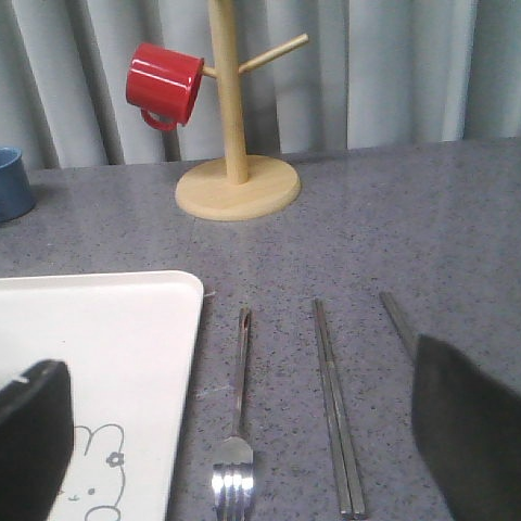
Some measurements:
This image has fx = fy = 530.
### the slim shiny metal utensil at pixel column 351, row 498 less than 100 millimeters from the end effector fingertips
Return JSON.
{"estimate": false}

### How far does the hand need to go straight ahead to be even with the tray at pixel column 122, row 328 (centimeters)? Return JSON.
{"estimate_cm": 29.5}

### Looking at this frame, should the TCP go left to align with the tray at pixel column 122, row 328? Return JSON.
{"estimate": true}

